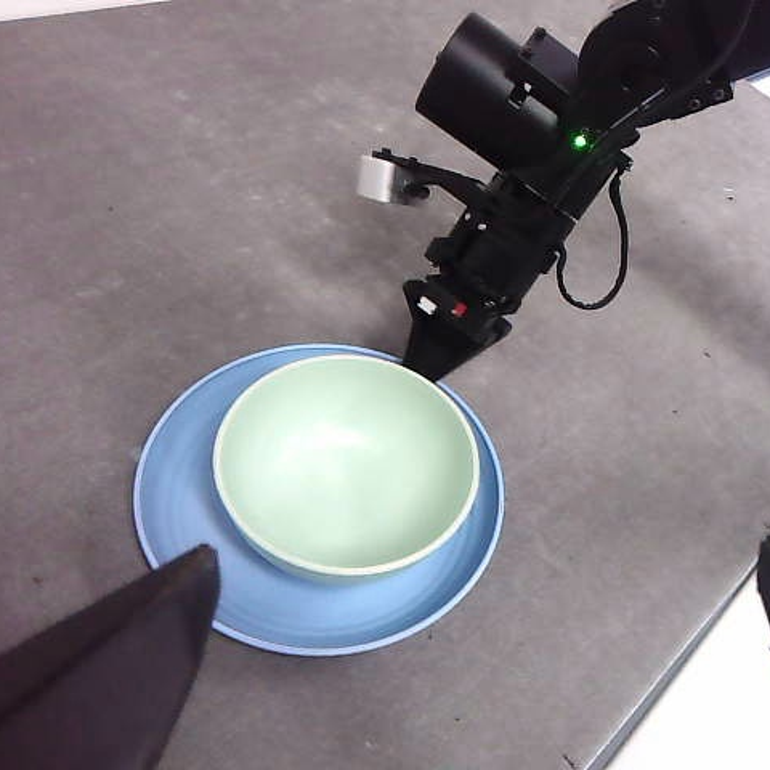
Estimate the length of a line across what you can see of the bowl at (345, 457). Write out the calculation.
Actual span ≈ 14.4 cm
Opposite edges: (214, 466), (478, 466)
Apparent span = 478 − 214 = 264 px
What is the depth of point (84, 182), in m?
0.559
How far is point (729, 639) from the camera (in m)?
0.437
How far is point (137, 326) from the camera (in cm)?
48.2
